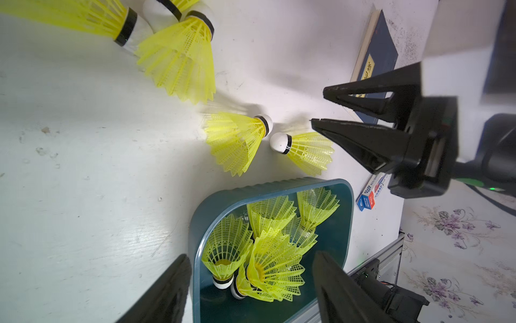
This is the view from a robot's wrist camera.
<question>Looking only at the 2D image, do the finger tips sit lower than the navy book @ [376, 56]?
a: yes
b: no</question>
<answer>a</answer>
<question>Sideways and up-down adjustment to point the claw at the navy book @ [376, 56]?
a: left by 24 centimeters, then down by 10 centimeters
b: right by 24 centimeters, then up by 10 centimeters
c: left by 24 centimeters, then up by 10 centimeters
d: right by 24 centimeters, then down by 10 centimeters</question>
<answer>b</answer>
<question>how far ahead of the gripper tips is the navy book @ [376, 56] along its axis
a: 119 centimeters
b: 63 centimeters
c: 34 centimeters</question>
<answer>c</answer>
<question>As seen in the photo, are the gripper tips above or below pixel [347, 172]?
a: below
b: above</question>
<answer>a</answer>
